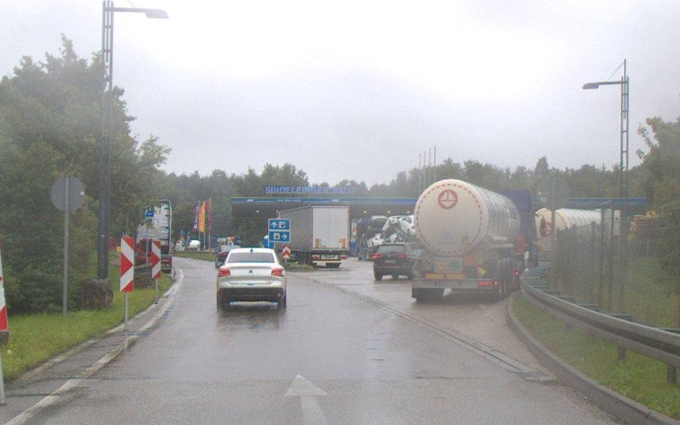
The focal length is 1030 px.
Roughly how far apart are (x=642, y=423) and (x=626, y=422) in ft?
0.44

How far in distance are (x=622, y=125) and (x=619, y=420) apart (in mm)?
37322

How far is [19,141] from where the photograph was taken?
2359cm

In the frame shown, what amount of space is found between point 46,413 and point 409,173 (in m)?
19.0

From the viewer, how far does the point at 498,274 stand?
95.3 feet

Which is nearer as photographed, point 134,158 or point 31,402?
point 31,402

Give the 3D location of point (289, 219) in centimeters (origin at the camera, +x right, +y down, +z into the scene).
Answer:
(-349, 47, 7109)

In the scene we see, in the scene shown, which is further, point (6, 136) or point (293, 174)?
point (293, 174)

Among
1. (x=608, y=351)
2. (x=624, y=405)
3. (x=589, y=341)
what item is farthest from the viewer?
(x=589, y=341)

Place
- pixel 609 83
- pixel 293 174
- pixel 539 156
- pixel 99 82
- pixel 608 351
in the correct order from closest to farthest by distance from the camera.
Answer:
pixel 608 351 < pixel 539 156 < pixel 609 83 < pixel 99 82 < pixel 293 174

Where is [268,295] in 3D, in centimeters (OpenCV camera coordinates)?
(-173, 191, 2502)

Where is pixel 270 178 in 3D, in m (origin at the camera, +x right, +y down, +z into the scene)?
(-4.79, -2.17, 70.83)

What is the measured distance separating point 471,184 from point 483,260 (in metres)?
2.63

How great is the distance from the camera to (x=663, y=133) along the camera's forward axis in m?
29.7

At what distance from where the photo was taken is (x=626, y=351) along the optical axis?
1285 centimetres

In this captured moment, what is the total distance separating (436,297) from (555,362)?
14.5 metres

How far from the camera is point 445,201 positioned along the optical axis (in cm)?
2813

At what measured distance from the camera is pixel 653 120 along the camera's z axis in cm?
3176

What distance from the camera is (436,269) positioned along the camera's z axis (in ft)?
91.8

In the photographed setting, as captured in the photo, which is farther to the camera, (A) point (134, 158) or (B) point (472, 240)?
(A) point (134, 158)

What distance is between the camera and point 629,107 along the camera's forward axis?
149 ft

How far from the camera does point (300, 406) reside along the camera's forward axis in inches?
402

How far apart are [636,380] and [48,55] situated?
44732mm
